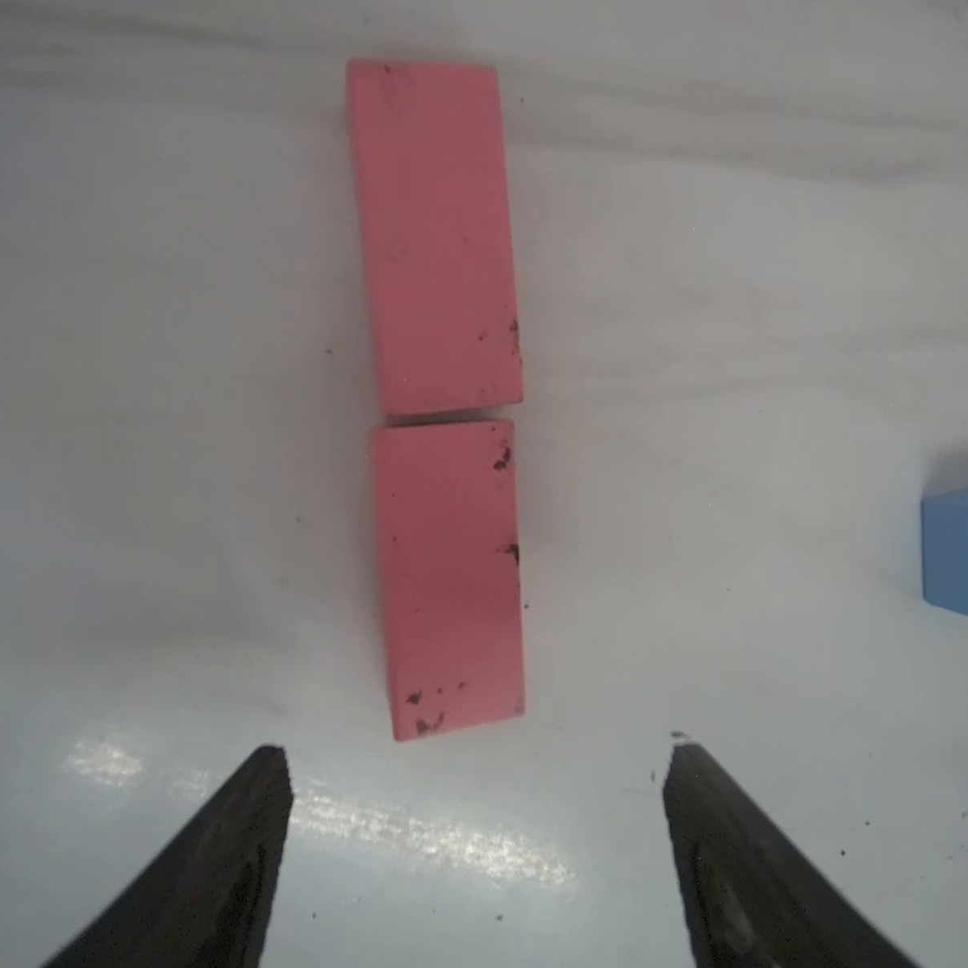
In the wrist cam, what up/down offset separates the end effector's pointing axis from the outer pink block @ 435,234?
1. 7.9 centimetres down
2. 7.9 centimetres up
2.

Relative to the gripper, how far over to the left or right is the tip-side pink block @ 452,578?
0.6 centimetres left

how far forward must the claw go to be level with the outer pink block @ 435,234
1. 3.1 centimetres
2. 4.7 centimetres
2.

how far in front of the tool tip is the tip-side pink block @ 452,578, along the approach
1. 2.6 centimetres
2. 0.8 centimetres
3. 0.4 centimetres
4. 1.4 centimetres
1.

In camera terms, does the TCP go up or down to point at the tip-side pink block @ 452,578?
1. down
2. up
2.

